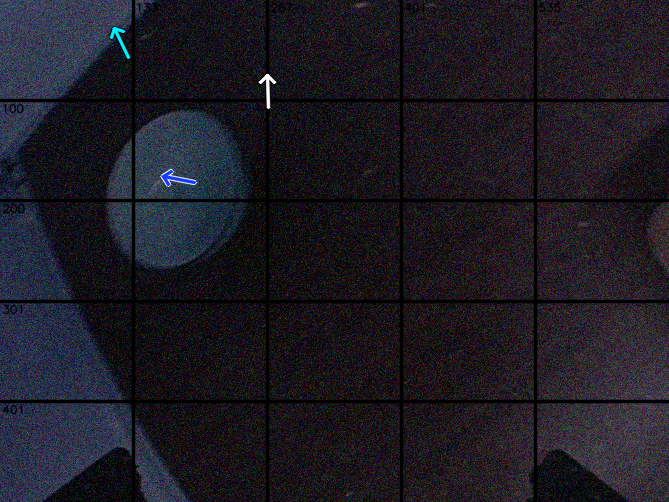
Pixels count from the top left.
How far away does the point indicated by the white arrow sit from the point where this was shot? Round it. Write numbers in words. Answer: Fourteen inches.
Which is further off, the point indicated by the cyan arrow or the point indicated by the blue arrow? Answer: The point indicated by the cyan arrow.
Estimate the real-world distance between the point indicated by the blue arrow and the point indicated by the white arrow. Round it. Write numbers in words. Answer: Five inches.
